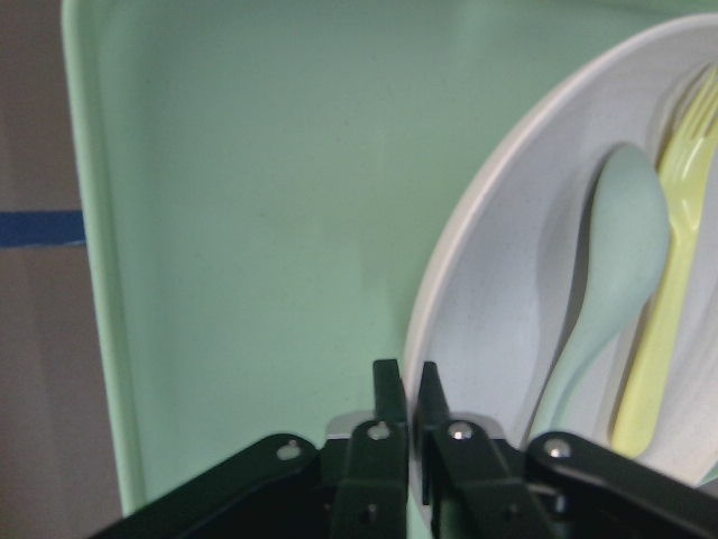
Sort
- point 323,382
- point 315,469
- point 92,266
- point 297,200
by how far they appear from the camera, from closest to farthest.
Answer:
point 315,469 → point 92,266 → point 297,200 → point 323,382

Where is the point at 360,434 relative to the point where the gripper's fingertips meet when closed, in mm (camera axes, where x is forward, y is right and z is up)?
(-48, -13, 4)

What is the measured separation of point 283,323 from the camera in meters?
0.189

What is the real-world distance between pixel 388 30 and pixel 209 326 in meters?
0.117

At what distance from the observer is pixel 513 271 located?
6.38 inches

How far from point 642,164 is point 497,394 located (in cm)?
8.8

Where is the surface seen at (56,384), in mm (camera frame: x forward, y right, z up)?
(163, -97, -36)

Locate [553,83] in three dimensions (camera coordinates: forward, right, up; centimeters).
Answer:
(21.3, 7.5, 7.5)

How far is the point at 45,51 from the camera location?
0.142 metres

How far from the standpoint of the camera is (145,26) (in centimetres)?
15.0

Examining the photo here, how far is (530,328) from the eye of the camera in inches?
6.89

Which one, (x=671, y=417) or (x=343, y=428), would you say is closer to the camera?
(x=343, y=428)

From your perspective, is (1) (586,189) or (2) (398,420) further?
(1) (586,189)

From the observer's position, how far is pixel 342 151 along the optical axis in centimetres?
18.2

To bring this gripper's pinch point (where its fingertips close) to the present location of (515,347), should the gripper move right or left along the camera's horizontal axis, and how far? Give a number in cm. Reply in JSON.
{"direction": "right", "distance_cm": 3.8}

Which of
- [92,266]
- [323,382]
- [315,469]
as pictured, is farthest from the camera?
[323,382]

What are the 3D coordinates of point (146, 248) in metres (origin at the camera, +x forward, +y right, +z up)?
(0.165, -0.070, 0.006)

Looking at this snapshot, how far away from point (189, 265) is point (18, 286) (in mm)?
48

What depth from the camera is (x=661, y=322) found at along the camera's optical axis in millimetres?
196

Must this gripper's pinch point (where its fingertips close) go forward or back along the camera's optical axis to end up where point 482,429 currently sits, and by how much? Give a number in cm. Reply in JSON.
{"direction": "back", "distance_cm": 4.7}

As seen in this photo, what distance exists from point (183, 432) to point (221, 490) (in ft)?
0.325

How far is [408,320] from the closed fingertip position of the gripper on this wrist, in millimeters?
56

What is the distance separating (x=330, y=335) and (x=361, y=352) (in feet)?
0.052

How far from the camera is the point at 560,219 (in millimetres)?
164

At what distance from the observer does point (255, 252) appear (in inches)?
7.06

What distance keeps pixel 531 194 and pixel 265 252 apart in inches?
3.50
